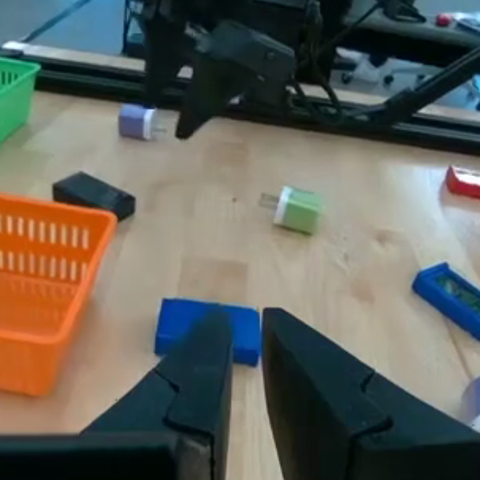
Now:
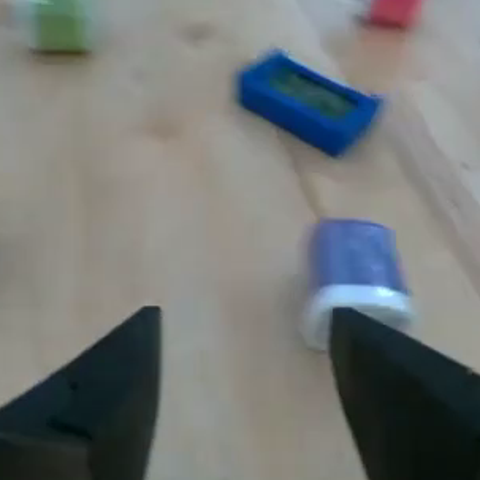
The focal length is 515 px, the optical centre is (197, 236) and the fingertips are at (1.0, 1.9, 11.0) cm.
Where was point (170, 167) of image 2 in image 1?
[368, 321]
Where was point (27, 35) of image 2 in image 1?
[277, 215]
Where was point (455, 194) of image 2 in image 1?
out of view
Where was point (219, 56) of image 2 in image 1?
[398, 256]
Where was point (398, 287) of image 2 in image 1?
out of view
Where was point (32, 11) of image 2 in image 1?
[285, 201]
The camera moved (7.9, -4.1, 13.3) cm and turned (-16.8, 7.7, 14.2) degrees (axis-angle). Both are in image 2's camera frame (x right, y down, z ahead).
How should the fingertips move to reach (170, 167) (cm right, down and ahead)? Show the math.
Same point in image 1: (368, 321)
Lens distortion: small
Without the rotation = (368, 321) rotated by (16.8, -7.7, -14.2) degrees = (292, 135)
Disparity in x = 292 - 170 = 122 px
Pixels from centre = 292 - 197 = 95 px
Depth = (focal length * move right - pixels from centre * move ahead) / disparity = (515 * 7.9 - 95 * 13.3) / 122 = (4068.5 - 1263.5) / 122 = 2805 / 122 = 23.0 cm
Right of the camera = (x - centre x) * depth / focal length = (170 - 197) * 23.0 / 515 = -1.2 cm
Down from the camera = (y - centre y) * depth / focal length = (167 - 236) * 23.0 / 515 = -3.1 cm
Offset = (right, down, depth) - fingertips = (-1.2, -3.1, 23.0) - (1.0, 1.9, 11.0) = (-2.2, -5.0, 12.0) cm
Would closing now pinch that exact spot? no
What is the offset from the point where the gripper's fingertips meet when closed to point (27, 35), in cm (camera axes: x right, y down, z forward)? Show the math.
Same point in image 1: (277, 215)
Lens distortion: small
Without the rotation = (277, 215) rotated by (16.8, -7.7, -14.2) degrees = (183, 48)
Disparity in x = 183 - 27 = 156 px
Pixels from centre = 183 - 197 = -14 px
Depth = (focal length * move right - pixels from centre * move ahead) / disparity = (515 * 7.9 - (-14) * 13.3) / 156 = (4068.5 - (-186.2)) / 156 = 4254.7 / 156 = 27.3 cm
Right of the camera = (x - centre x) * depth / focal length = (27 - 197) * 27.3 / 515 = -9.0 cm
Down from the camera = (y - centre y) * depth / focal length = (35 - 236) * 27.3 / 515 = -10.7 cm
Offset = (right, down, depth) - fingertips = (-9.0, -10.7, 27.3) - (1.0, 1.9, 11.0) = (-10.0, -12.6, 16.3) cm
Would closing now pinch that exact spot? no
